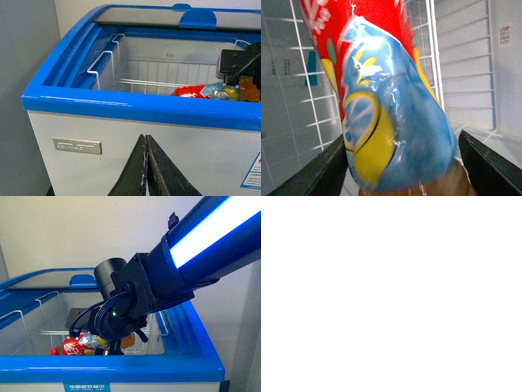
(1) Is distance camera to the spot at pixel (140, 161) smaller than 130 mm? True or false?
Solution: true
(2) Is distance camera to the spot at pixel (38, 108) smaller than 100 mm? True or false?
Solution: false
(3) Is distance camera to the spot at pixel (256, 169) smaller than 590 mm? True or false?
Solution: true
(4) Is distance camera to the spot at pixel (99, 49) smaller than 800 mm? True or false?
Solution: true
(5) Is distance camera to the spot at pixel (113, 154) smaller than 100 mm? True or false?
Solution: false
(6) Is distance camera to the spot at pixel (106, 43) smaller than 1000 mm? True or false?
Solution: true
